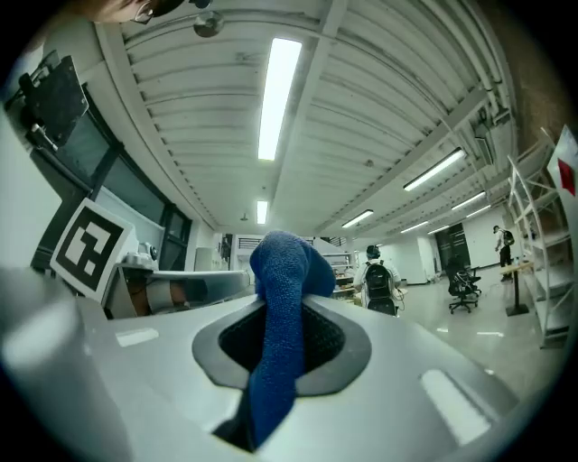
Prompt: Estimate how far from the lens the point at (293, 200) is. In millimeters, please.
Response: About 3031 millimeters.

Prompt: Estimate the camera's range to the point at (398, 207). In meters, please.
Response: About 3.283 meters.

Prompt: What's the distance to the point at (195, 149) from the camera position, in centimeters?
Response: About 151.9 centimeters.

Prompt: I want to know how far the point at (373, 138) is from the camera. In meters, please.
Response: About 1.456 meters.

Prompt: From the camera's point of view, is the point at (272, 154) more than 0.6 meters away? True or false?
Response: True.

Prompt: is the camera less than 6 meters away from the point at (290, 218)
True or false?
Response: True.

